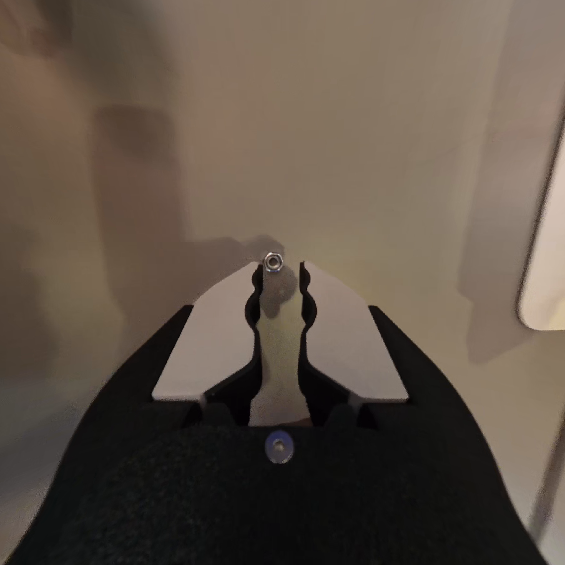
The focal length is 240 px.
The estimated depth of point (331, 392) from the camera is 6.7 centimeters.
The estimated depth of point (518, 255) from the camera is 20.5 centimeters.
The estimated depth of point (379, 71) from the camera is 15.9 centimeters.
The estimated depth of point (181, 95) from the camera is 14.7 centimeters.
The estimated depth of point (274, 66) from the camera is 15.0 centimeters.
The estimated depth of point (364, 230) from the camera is 18.2 centimeters.
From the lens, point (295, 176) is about 16.7 centimeters away.
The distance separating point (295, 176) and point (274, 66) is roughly 6.6 centimeters.
